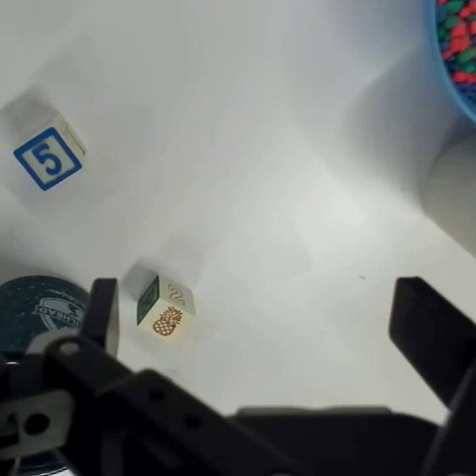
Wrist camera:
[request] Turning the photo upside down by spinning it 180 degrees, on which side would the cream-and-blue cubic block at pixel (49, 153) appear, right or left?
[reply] right
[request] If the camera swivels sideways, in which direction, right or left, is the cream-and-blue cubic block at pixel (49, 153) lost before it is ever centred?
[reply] right
